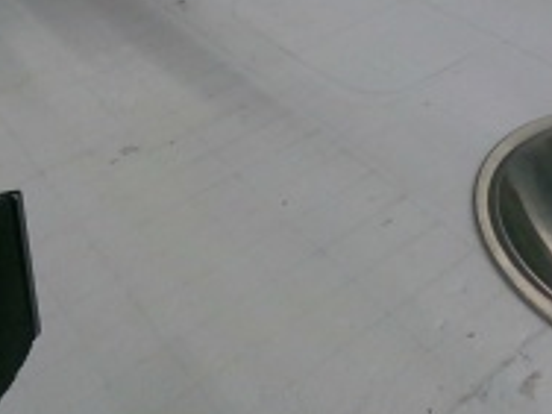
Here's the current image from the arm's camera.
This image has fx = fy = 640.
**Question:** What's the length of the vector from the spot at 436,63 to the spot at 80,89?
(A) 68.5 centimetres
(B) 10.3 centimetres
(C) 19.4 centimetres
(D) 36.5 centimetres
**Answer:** (C) 19.4 centimetres

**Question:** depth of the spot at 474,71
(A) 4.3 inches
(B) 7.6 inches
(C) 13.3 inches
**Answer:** (C) 13.3 inches

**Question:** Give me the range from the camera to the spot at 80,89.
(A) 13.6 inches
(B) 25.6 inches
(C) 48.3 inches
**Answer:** (A) 13.6 inches

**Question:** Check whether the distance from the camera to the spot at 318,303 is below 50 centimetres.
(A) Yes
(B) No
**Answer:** (A) Yes

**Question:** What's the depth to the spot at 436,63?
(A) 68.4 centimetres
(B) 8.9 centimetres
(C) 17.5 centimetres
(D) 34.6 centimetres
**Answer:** (D) 34.6 centimetres

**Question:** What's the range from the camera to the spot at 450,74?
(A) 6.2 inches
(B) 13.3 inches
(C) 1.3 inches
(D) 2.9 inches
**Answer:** (B) 13.3 inches

